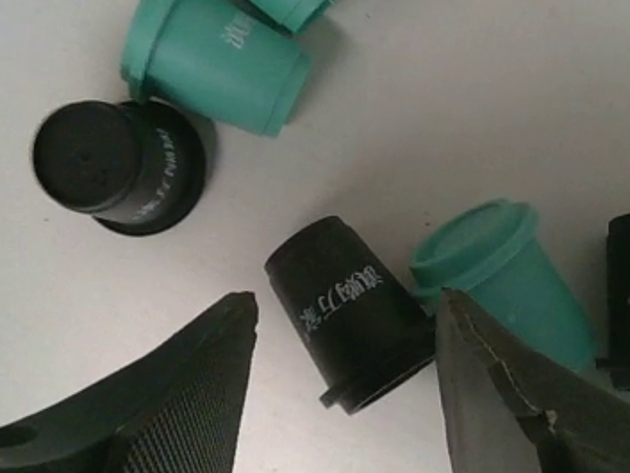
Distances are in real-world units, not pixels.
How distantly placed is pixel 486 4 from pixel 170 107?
0.296 feet

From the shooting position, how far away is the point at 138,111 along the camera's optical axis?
0.561 ft

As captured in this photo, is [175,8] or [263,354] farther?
[263,354]

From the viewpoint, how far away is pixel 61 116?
154mm

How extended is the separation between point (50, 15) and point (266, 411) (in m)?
0.12

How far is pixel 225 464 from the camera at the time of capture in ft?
0.41

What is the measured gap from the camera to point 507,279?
157mm

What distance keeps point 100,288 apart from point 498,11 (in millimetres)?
133

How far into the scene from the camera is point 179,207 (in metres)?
0.18

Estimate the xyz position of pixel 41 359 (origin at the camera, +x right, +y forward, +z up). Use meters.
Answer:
(-0.075, 0.195, -0.034)

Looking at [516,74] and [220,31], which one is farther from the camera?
[516,74]

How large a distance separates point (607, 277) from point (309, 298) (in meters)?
0.08

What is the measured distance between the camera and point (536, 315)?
16.0cm

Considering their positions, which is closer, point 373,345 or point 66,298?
point 373,345

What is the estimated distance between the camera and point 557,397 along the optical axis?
0.09 m

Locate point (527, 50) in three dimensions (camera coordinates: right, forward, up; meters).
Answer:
(0.058, 0.189, 0.051)

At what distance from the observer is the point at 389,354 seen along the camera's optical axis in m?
0.16
